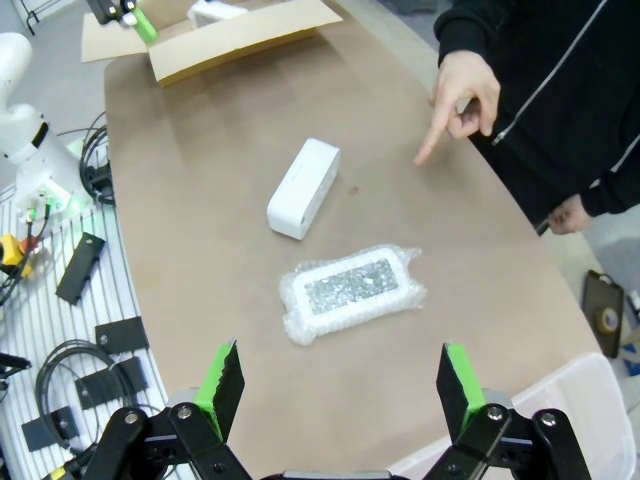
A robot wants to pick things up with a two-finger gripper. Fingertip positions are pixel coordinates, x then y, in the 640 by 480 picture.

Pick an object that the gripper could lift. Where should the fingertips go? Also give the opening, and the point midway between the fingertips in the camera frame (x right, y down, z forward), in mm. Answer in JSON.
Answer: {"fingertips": [[280, 176], [332, 199]], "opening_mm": 82, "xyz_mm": [-19, -82, 495]}

